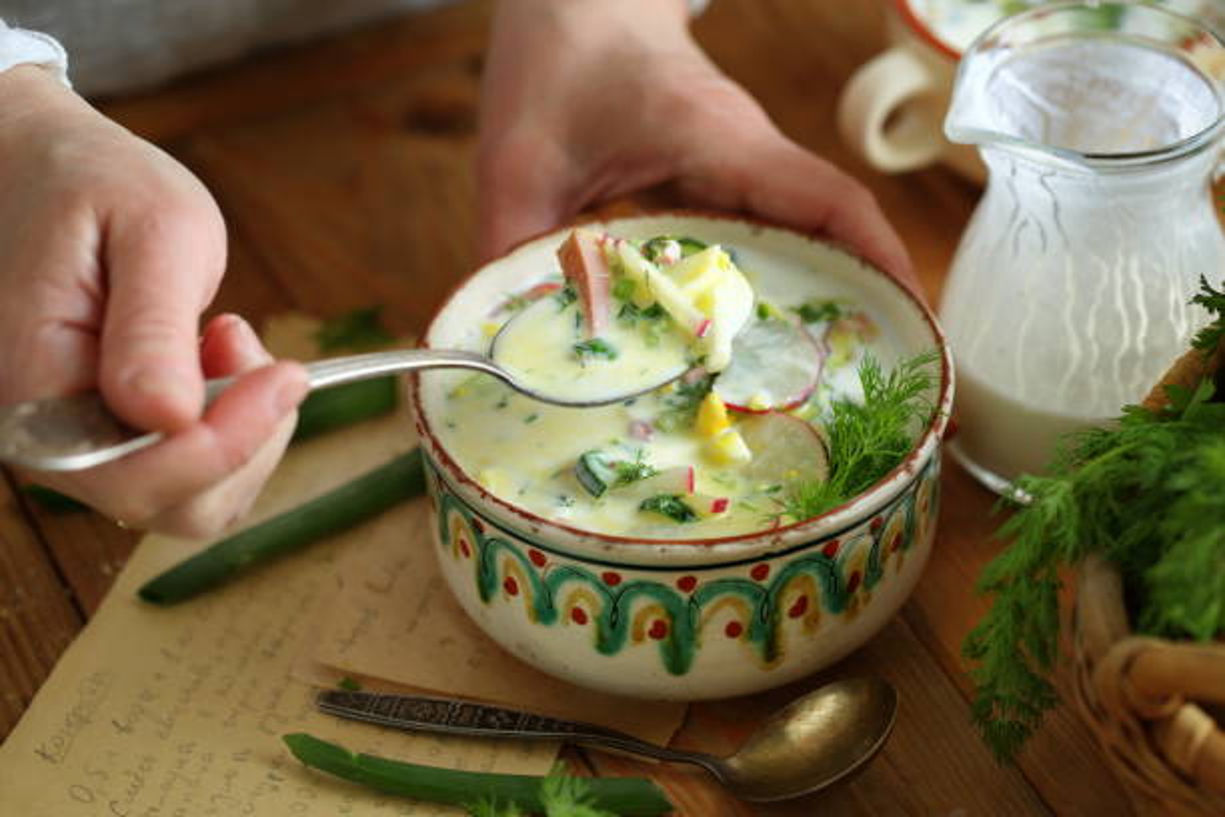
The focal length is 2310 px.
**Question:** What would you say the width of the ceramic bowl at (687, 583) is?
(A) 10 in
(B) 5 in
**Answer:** B

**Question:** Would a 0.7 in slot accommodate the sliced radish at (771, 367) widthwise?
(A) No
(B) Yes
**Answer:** A

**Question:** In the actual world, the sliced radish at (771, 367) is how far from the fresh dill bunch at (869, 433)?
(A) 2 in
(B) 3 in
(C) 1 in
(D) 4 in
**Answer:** A

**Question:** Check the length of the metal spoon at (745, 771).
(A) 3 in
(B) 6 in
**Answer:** B

